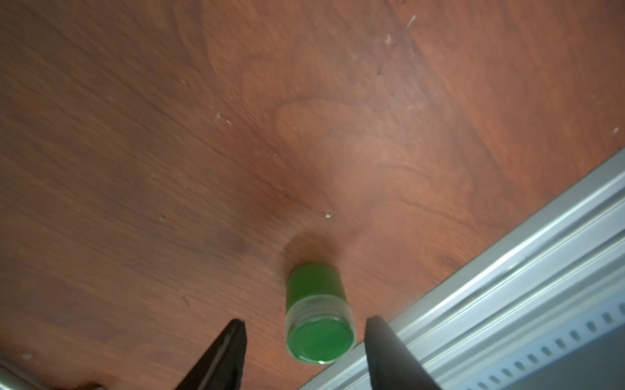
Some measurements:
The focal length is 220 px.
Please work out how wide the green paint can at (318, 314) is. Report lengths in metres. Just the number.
0.032

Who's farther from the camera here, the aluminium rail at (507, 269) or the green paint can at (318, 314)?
aluminium rail

